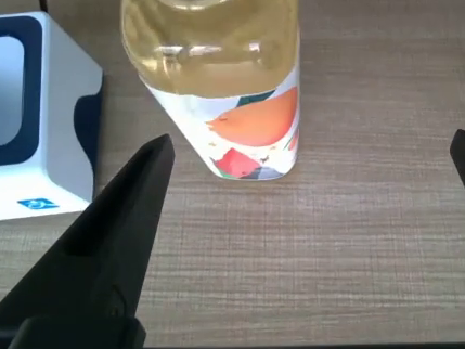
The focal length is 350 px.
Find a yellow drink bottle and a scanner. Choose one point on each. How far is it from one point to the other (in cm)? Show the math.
Yellow drink bottle: pixel (221, 88), depth ≈ 11.2 cm
Scanner: pixel (2, 164), depth ≈ 17.4 cm
Offset across the image ≈ 12.4 cm
Depth offset = 17.4 − 11.2 = 6.2 cm
Total distance = √(offset across the image² + depth offset²) = √(12.4² + 6.2²) = 13.9 cm
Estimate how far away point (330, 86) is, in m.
0.248
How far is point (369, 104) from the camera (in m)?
0.241
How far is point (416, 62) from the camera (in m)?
0.252
